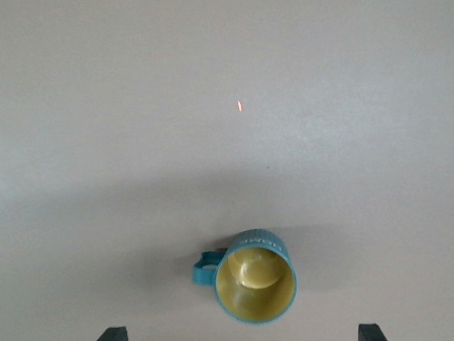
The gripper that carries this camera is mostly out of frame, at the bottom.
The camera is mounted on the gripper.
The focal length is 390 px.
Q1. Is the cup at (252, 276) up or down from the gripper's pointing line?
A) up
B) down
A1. B)

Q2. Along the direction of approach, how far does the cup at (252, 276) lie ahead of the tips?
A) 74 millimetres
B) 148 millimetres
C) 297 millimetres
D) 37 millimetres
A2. C)

